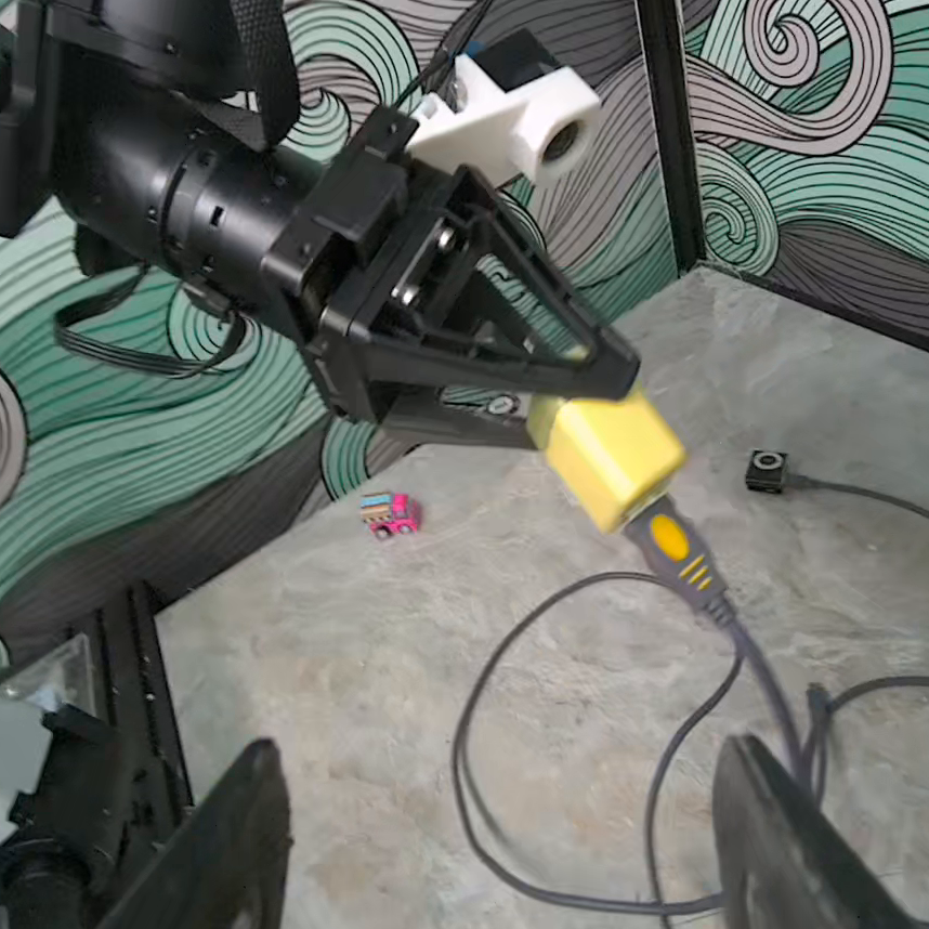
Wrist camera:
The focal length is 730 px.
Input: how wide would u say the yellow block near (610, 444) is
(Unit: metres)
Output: Around 0.034 metres
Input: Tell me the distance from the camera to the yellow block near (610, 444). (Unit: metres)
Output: Around 0.211 metres
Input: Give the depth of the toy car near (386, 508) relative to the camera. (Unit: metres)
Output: Around 0.688 metres
